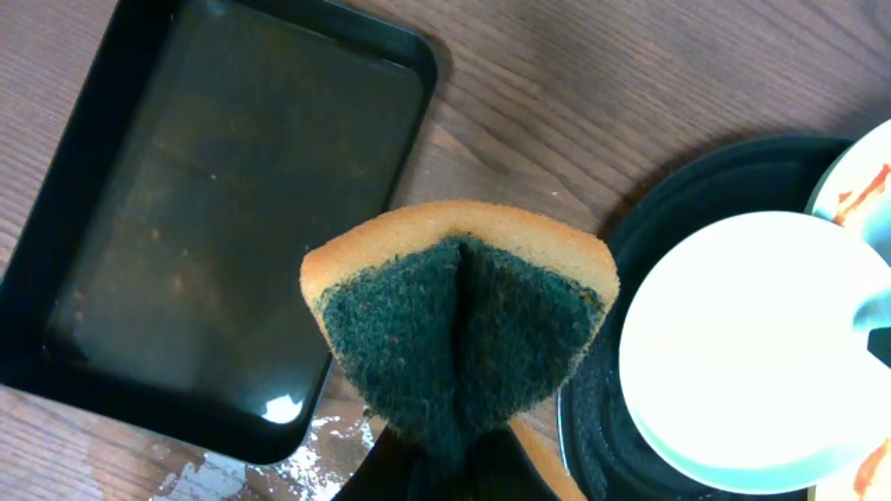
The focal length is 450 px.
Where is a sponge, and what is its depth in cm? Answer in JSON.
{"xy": [462, 290], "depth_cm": 7.0}
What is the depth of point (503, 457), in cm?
6.5
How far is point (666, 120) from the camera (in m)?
0.33
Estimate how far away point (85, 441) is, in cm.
28.4
